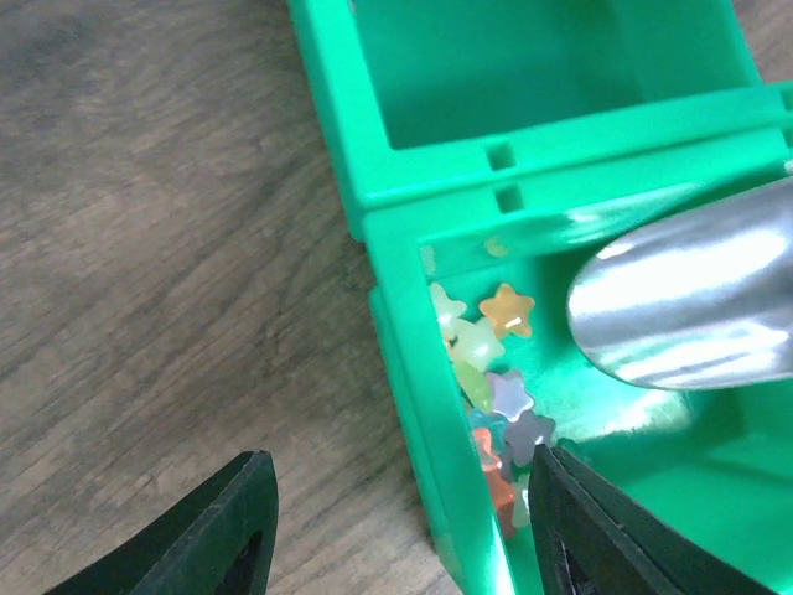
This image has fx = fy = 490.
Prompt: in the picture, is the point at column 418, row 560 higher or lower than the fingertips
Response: Lower.

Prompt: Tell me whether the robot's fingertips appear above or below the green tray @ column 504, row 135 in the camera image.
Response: Below.

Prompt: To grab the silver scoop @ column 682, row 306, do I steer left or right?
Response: Right.

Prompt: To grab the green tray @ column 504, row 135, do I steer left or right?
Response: Right.

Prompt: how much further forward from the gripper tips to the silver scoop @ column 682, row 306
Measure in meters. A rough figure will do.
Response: 0.07 meters.

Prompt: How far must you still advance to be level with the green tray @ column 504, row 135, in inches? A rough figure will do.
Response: 2 inches.

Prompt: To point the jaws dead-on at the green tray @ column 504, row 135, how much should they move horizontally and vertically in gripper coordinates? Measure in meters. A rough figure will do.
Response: Right by 0.02 meters and up by 0.06 meters.

